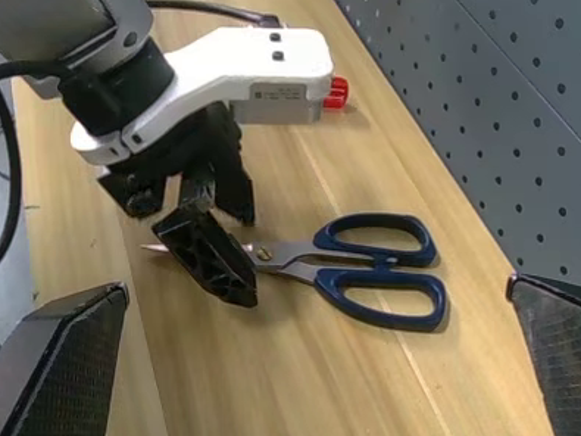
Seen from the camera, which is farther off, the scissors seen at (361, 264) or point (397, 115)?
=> Point (397, 115)
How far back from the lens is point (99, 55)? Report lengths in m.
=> 0.235 metres
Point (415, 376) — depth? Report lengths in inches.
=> 12.1 inches
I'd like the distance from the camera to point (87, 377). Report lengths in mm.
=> 82 millimetres
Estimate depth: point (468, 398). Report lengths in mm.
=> 303 millimetres
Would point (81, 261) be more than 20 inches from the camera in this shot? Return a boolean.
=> False
